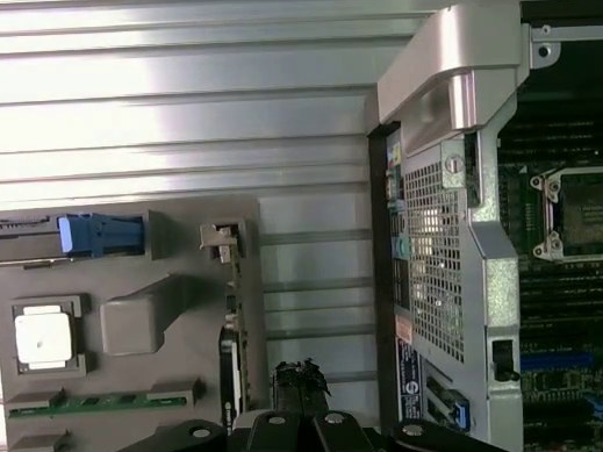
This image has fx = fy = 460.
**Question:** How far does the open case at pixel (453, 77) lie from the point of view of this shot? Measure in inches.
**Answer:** approx. 9.1 inches

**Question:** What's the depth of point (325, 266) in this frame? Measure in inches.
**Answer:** approx. 15.0 inches

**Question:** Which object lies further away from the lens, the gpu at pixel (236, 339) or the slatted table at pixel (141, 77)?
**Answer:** the slatted table

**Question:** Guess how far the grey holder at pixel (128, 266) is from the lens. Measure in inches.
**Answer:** approx. 14.2 inches

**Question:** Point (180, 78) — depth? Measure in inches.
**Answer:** approx. 14.8 inches

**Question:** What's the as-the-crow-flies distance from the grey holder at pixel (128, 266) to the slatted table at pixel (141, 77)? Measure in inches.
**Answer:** approx. 6.1 inches

